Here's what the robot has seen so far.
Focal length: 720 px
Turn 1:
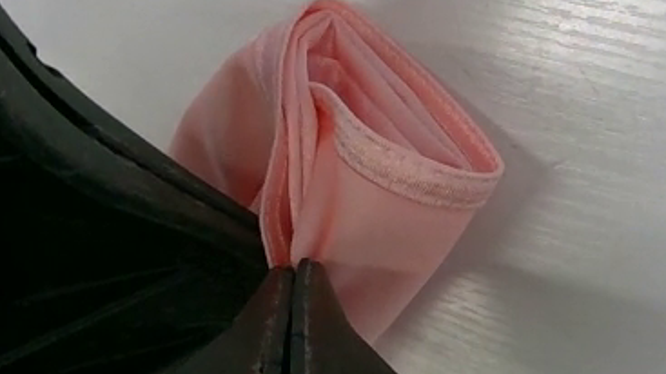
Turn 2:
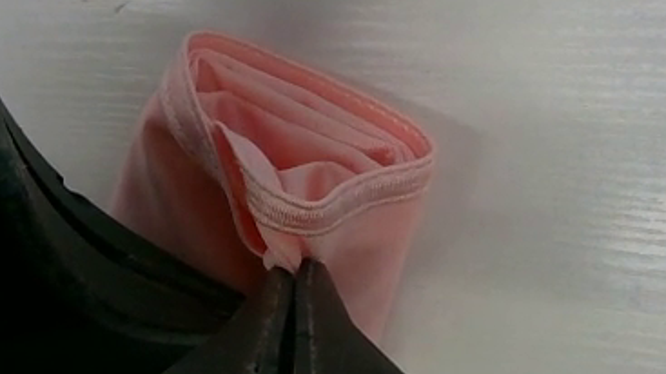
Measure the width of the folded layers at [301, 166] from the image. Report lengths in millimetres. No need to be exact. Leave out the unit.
67
